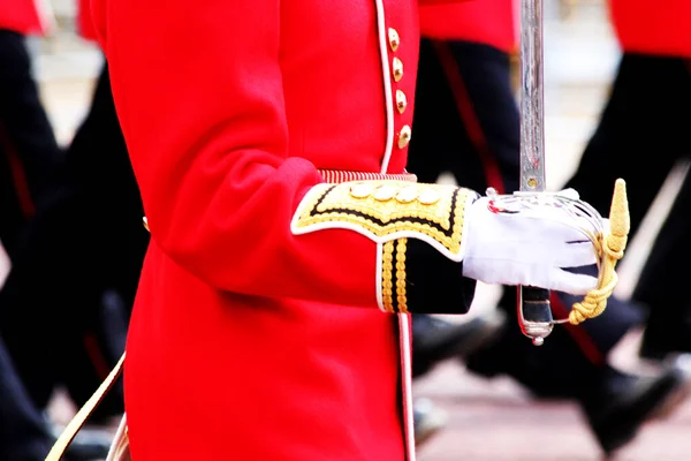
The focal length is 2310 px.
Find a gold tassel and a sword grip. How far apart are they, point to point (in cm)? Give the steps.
Gold tassel: pixel (609, 259), depth ~ 191.1 cm
Sword grip: pixel (534, 314), depth ~ 194.5 cm
Gap in the image plane ~ 7.5 cm
Depth gap = 194.5 - 191.1 = 3.4 cm
Distance = sqrt(gap in the image plane**2 + depth gap**2) = sqrt(7.5**2 + 3.4**2) = 8.2 cm
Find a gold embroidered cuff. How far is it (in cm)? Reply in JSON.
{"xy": [388, 212], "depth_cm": 197.1}
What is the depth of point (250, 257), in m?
1.97
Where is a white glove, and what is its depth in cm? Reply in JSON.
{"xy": [528, 248], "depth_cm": 191.8}
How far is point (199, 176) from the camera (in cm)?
197.3
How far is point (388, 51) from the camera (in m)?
2.17
